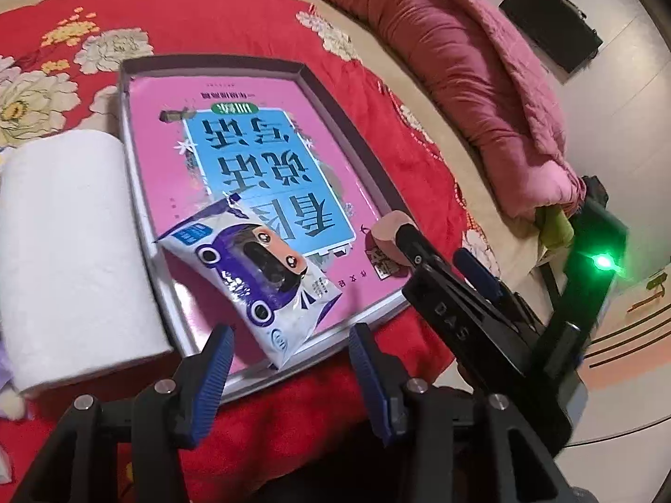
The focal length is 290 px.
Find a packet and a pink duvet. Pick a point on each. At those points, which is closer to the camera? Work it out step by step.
Packet: at (276, 289), depth ≈ 16.8 cm
Pink duvet: at (474, 63), depth ≈ 43.0 cm
Depths: 16.8 < 43.0
Closer to the camera: packet
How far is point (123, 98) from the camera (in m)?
0.184
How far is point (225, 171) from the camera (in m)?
0.224
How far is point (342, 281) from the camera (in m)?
0.229
